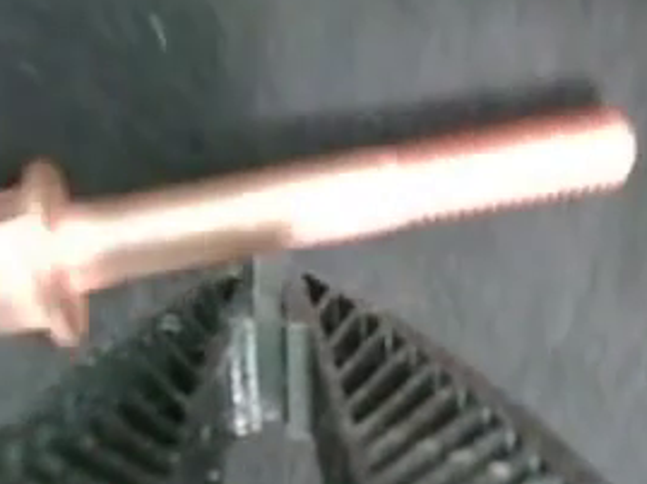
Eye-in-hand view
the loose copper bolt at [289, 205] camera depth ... 13.8 cm
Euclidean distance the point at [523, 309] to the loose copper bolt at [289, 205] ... 3.8 cm
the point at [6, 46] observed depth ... 13.6 cm
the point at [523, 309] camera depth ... 15.2 cm
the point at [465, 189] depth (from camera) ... 13.8 cm
